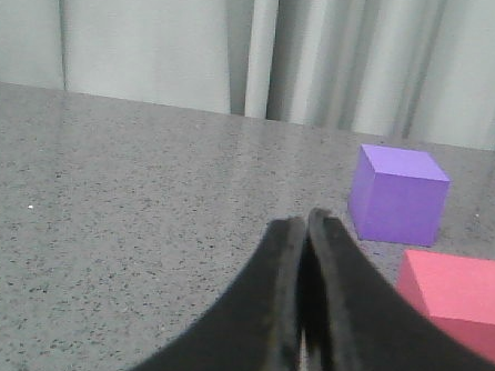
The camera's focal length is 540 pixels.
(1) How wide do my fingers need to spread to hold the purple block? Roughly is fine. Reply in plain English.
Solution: I'd say 8 cm.
